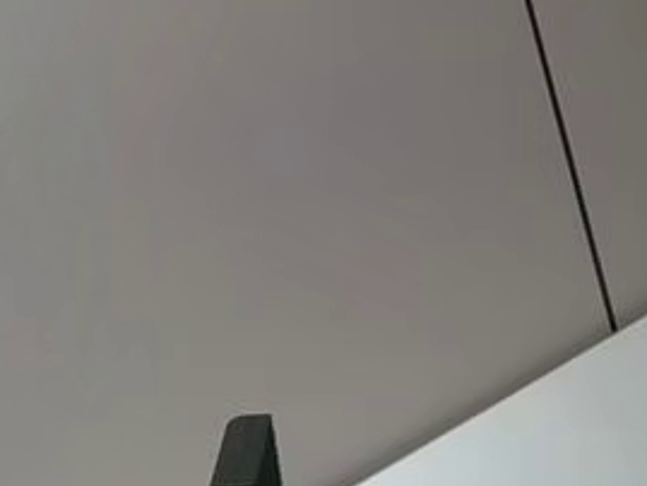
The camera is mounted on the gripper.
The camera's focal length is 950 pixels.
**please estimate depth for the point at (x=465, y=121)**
Depth: 21.0 inches.

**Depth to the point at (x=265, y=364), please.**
The depth is 21.0 inches.

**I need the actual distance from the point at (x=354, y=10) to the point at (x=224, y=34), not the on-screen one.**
Looks like 2.8 inches.

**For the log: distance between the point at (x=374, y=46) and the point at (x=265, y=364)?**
My estimate is 7.1 inches.

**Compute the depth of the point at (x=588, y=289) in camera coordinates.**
About 23.5 inches.

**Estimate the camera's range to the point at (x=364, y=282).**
The depth is 21.2 inches.

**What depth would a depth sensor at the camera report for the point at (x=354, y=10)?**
Roughly 19.4 inches.

